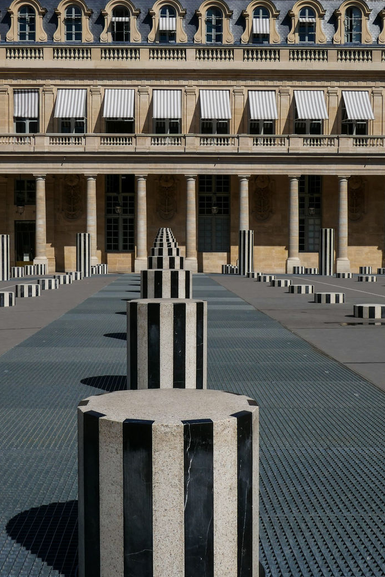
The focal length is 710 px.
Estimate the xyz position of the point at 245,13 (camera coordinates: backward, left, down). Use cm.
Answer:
(-4556, -344, -1777)

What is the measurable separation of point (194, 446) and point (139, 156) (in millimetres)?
40145

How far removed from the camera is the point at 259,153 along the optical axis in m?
42.5

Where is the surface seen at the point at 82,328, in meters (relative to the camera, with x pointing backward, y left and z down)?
(-13.59, 2.10, 0.76)

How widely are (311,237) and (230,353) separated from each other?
37.1m

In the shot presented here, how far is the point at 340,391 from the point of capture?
7880 mm

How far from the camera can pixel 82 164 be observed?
138ft

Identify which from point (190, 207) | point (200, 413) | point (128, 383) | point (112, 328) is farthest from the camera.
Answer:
point (190, 207)

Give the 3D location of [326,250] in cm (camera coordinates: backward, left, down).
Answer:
(-3710, -697, -200)

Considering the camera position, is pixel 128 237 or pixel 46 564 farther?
pixel 128 237

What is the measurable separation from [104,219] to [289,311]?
30.5 metres

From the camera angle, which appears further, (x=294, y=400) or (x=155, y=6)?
(x=155, y=6)

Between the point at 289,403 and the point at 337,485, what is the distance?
2.41 metres

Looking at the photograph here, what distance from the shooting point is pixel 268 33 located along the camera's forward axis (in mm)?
45864

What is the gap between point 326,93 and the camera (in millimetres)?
45035

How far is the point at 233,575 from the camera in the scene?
329cm

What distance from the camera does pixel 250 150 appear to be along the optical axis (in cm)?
4276

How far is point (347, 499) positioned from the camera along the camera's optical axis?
4629 millimetres

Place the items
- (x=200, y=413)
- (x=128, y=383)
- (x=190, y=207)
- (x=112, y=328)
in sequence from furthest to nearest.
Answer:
(x=190, y=207) > (x=112, y=328) > (x=128, y=383) > (x=200, y=413)

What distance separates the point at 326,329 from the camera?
13.3 metres

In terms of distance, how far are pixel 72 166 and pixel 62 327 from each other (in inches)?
1181

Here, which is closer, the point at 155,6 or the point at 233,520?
the point at 233,520

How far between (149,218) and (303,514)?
4201 cm
